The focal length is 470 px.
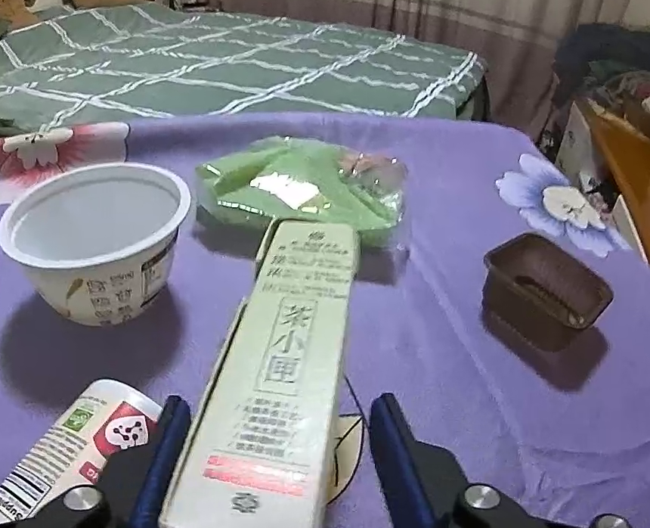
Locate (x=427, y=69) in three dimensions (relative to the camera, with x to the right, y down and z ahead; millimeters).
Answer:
(364, -671, 1486)

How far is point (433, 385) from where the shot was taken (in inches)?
8.03

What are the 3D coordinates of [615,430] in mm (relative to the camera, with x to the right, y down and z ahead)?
(149, 79, 191)

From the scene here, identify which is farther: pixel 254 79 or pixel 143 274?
pixel 254 79

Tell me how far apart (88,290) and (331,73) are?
1245 millimetres

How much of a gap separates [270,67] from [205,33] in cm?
71.4

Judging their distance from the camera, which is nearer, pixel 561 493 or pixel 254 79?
pixel 561 493

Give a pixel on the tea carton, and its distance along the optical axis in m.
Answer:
[271, 404], 0.100 m

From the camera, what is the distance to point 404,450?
9.1cm

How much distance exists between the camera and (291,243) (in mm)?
153

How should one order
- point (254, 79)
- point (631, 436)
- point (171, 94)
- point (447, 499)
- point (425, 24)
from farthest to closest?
point (425, 24), point (254, 79), point (171, 94), point (631, 436), point (447, 499)

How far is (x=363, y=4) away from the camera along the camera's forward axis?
2.68m

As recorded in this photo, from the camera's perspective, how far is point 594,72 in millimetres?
1781

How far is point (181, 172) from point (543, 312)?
0.27 meters

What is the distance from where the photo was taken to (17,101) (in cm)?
97.7

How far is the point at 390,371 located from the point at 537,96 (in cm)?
286.9

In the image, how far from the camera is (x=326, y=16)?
2780 mm

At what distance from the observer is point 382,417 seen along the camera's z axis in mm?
106
